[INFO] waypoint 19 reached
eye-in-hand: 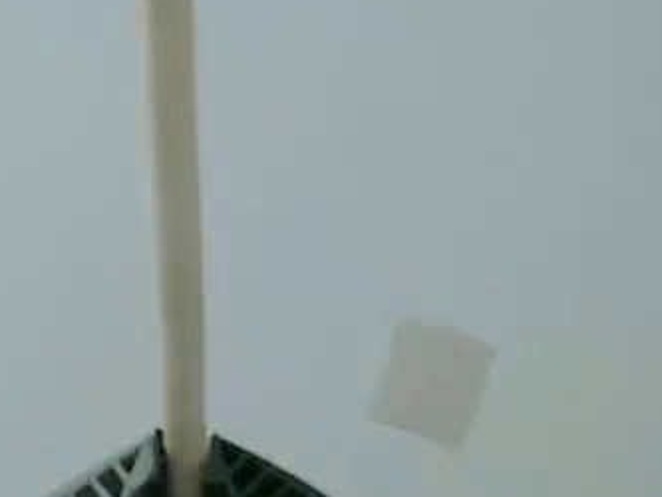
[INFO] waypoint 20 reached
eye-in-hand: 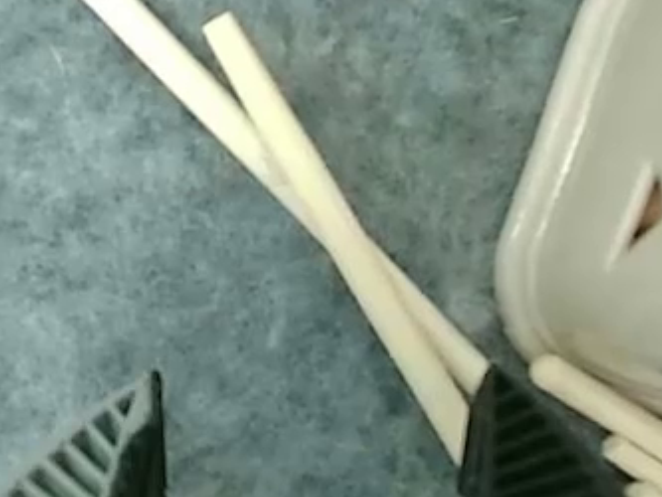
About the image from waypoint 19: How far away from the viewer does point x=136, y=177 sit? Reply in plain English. The camera sees point x=136, y=177 at a depth of 17.1in.
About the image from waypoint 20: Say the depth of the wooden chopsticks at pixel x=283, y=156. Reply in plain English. The camera is separated from the wooden chopsticks at pixel x=283, y=156 by 5.5in.
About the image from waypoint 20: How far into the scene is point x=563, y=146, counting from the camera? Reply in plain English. Point x=563, y=146 is at a depth of 5.6in.
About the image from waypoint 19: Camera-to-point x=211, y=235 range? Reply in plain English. From the lens, point x=211, y=235 is about 17.4in away.
